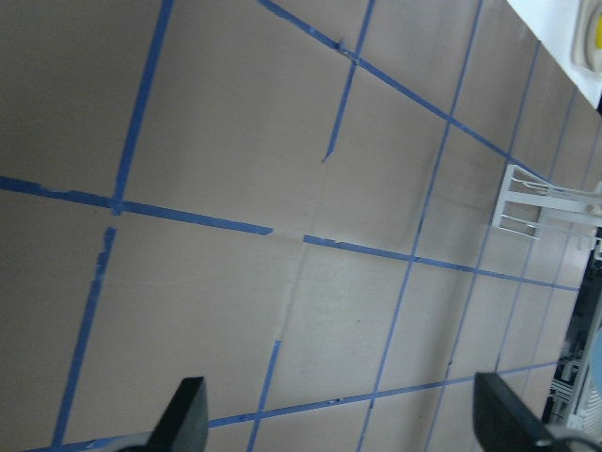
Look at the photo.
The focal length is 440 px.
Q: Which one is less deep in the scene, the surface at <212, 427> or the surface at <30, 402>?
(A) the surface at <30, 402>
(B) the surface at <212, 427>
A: A
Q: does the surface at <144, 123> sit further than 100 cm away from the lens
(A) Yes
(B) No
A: B
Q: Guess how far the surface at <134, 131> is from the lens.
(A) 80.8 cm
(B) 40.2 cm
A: B
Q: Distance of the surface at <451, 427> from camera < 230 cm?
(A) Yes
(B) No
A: A
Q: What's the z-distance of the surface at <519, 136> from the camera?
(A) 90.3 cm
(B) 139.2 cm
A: A
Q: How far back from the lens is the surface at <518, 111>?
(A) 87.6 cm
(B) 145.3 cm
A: A
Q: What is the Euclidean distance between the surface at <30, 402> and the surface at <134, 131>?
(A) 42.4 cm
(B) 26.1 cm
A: B
